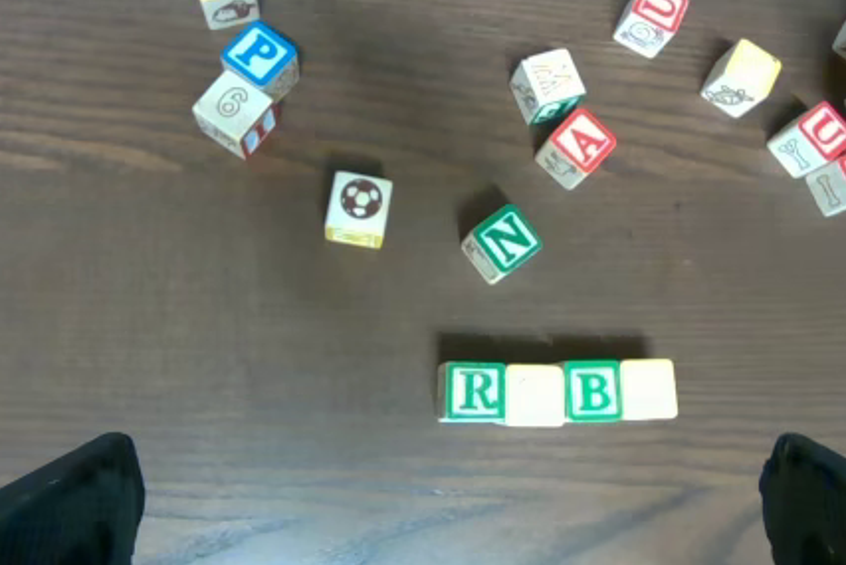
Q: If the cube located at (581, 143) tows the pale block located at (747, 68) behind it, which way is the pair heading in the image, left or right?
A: left
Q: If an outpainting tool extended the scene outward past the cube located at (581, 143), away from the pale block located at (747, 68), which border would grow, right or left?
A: left
